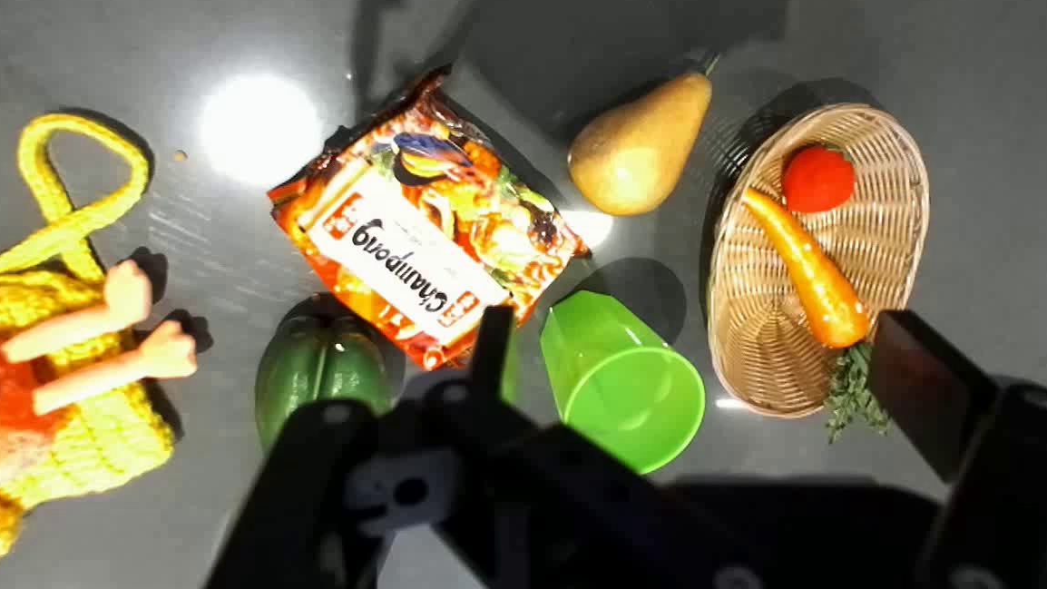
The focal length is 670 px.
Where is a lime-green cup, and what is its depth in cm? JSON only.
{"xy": [592, 340], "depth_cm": 39.9}
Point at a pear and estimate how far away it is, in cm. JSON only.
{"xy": [639, 149], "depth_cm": 38.3}
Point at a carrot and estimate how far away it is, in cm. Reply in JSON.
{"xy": [805, 271], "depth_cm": 47.0}
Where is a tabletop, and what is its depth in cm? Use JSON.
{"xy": [1020, 162], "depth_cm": 54.0}
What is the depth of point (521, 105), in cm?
41.7
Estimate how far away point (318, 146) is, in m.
0.39
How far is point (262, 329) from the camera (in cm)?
42.3
